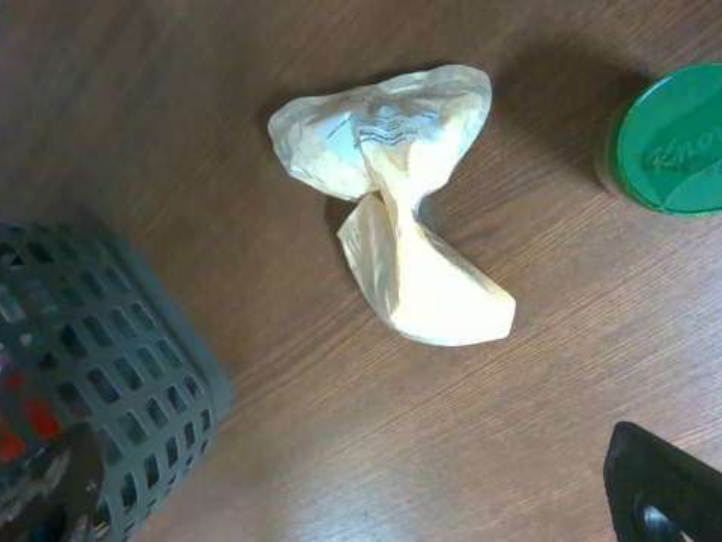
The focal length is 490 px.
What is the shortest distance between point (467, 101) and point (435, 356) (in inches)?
7.05

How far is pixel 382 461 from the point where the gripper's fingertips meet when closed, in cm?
32.4

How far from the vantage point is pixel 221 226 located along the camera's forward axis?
1.306 ft

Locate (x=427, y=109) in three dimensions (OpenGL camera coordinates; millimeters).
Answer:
(39, 94, -284)

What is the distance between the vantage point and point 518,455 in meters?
0.359

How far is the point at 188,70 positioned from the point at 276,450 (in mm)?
324

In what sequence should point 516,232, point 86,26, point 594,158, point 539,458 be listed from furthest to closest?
point 86,26 → point 539,458 → point 516,232 → point 594,158

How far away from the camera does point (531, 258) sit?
327 millimetres

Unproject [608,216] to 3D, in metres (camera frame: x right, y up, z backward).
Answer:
(0.156, 0.035, -0.307)

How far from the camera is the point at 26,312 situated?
30.1cm

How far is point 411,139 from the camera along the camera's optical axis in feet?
0.886

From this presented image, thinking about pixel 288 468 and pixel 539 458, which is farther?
pixel 288 468

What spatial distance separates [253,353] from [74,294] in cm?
14.2

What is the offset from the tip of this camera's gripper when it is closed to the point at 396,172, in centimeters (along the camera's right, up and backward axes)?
(2.0, 8.8, -16.9)

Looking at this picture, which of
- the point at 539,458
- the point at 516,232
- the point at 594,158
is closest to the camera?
the point at 594,158

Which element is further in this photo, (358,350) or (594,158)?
(358,350)

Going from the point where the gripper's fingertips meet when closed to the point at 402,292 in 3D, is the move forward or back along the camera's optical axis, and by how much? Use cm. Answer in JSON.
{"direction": "forward", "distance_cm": 18.7}

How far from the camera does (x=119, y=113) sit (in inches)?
16.03

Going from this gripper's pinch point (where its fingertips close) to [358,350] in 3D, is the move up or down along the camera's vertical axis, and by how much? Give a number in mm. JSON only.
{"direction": "down", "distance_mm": 27}

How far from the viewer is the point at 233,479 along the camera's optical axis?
1.475 ft

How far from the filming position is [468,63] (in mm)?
315

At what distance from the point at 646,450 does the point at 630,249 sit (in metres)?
0.261

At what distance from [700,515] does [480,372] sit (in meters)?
0.291

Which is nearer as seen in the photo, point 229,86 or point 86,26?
point 229,86

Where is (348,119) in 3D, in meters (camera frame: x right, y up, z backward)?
(-0.007, 0.087, -0.280)

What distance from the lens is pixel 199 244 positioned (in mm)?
408

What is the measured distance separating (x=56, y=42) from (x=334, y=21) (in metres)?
0.257
